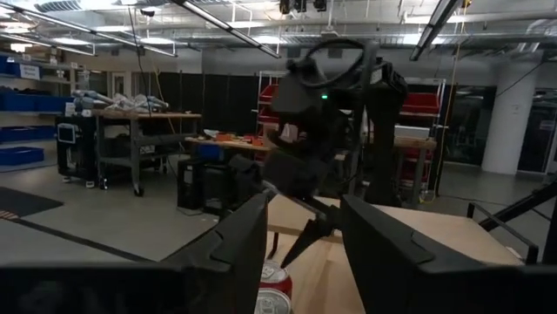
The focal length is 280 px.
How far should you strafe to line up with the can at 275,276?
left 0.017 m
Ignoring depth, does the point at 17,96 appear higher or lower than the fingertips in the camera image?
higher
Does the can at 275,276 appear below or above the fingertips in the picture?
below
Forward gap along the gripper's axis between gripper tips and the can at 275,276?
0.185 m
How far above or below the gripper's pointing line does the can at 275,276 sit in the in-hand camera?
down 0.202 m
